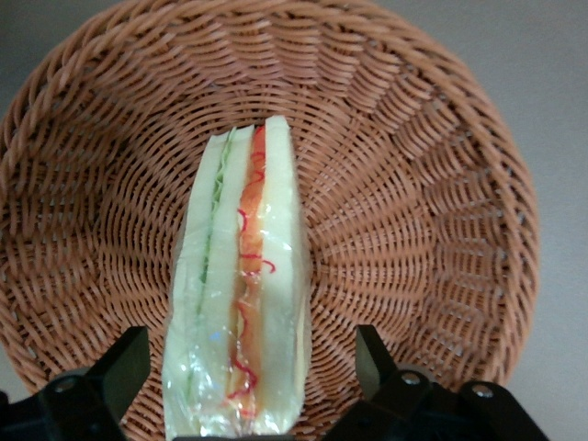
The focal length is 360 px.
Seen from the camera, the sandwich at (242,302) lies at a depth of 5 inches.
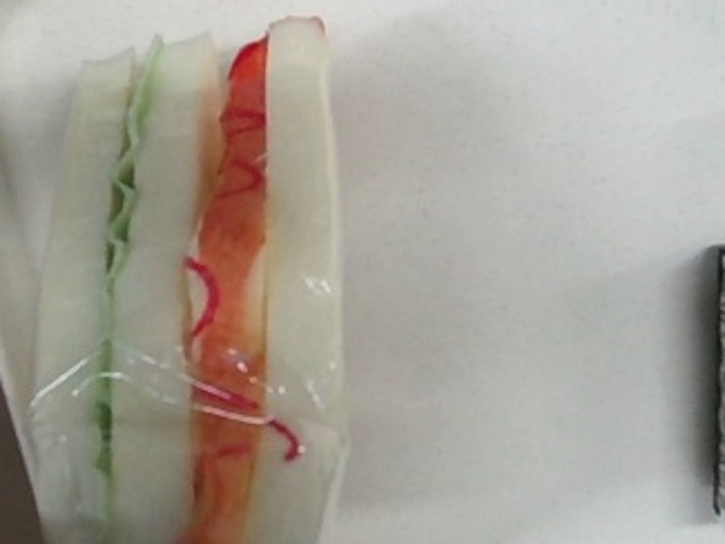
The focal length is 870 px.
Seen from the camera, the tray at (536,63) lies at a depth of 8 inches.
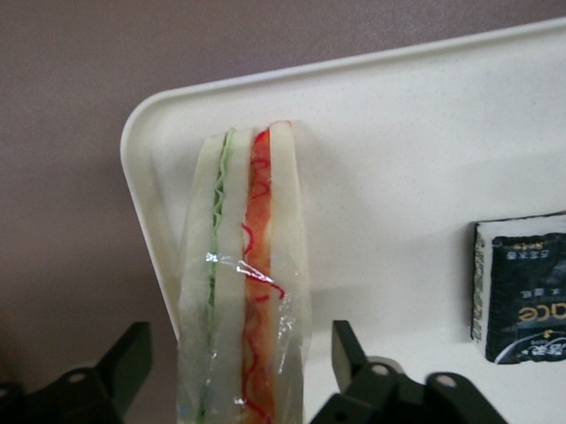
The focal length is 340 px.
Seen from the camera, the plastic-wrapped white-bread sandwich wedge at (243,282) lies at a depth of 5 inches.
